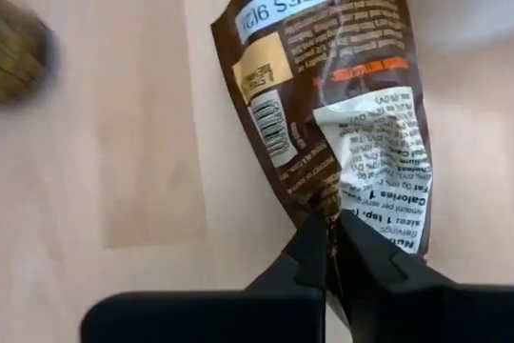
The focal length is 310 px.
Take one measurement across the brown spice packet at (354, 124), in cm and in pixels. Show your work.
Real span ≈ 6.2 cm
Edge pixels: (250, 139), (424, 115)
Span in the image = √((424 − 250)² + (139 − 115)²) = 176 px
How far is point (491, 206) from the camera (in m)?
0.139
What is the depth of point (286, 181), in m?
0.107
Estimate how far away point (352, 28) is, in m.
0.100
